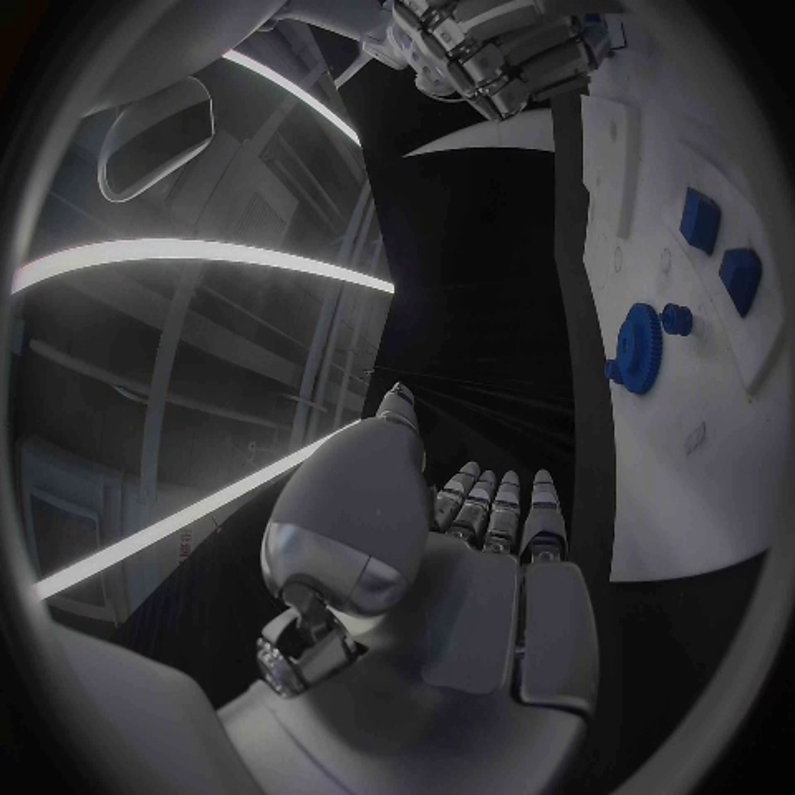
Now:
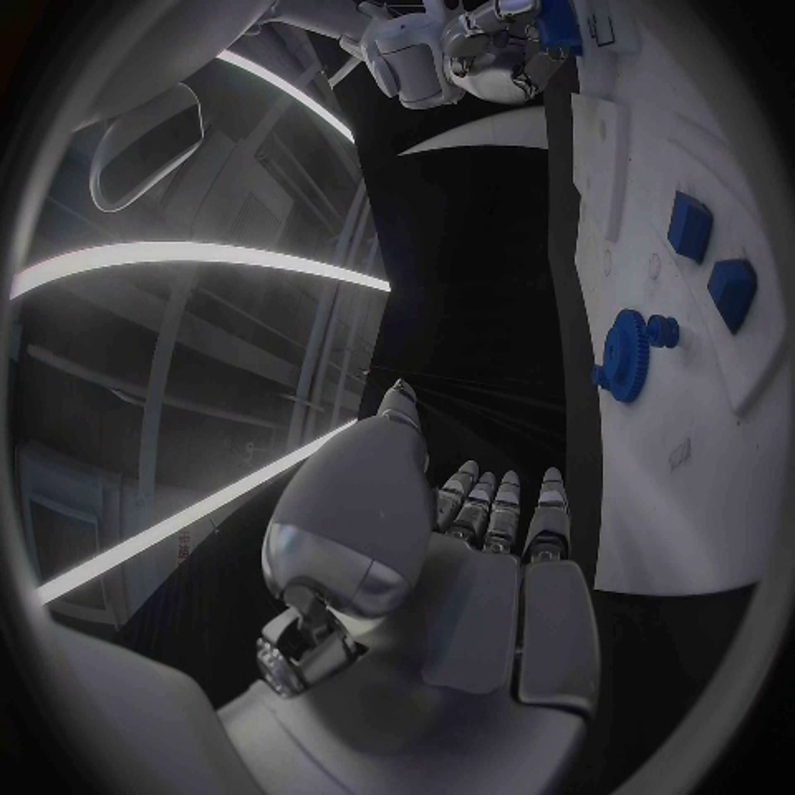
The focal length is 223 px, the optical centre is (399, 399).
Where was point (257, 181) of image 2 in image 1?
[262, 181]
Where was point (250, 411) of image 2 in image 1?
[253, 411]
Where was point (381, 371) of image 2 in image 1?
[385, 372]
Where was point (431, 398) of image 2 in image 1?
[435, 399]
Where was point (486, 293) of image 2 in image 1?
[490, 295]
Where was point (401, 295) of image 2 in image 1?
[405, 297]
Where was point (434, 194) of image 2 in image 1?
[439, 195]
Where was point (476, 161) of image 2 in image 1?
[481, 163]
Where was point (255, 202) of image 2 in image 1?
[260, 202]
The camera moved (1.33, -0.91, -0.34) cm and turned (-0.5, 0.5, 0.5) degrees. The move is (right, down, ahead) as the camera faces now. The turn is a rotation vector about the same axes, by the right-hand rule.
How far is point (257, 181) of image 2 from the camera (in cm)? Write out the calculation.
Match in image 1: (262, 181)
Lens distortion: too large to triangulate
Depth by eye ≈ 167.3 cm
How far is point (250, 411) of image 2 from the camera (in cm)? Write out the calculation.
Match in image 1: (253, 411)
Lens distortion: too large to triangulate
Depth by eye ≈ 213.0 cm
